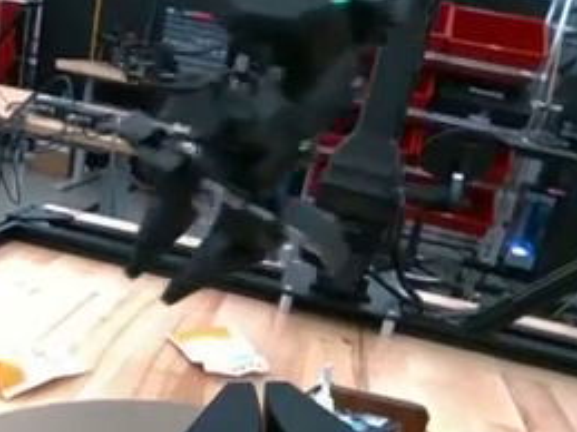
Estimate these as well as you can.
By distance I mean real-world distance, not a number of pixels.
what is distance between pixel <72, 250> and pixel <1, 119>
Approximately 1.379 metres
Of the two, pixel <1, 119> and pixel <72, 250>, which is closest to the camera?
Pixel <72, 250>
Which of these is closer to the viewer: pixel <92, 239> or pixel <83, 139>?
Pixel <92, 239>
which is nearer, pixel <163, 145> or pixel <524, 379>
Pixel <163, 145>
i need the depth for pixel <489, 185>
Approximately 3.841 metres
